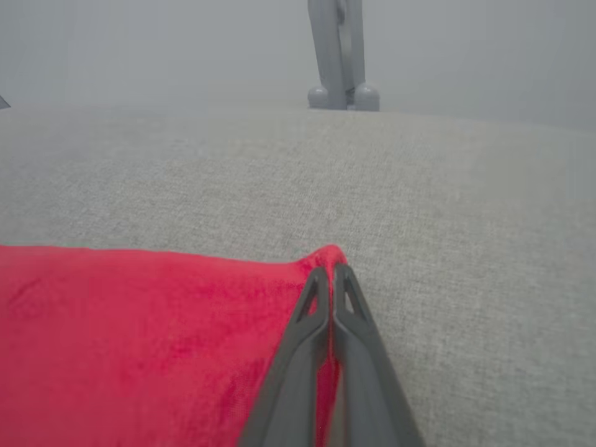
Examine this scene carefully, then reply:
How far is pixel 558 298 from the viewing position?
102 mm

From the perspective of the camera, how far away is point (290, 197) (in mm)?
176

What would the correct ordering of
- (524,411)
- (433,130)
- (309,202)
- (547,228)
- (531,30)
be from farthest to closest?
(531,30)
(433,130)
(309,202)
(547,228)
(524,411)

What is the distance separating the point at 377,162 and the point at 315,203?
48mm

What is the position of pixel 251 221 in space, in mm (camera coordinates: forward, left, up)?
(169, 25, 1)

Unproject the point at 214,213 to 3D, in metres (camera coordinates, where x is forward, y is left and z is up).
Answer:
(0.181, 0.047, 0.005)

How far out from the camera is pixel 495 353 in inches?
3.75

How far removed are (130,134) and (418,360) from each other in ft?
0.96

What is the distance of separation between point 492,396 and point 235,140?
0.22 meters

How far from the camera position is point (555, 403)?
8.1cm

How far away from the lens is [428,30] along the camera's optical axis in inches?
15.83

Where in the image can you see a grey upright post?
[336, 56]

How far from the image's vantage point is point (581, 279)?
105mm

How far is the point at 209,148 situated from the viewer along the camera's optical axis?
23.9 centimetres

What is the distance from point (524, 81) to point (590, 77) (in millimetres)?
72

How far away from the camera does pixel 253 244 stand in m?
0.16

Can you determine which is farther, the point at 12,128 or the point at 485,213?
the point at 12,128

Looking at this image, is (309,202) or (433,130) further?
(433,130)

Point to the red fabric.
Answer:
(117, 336)
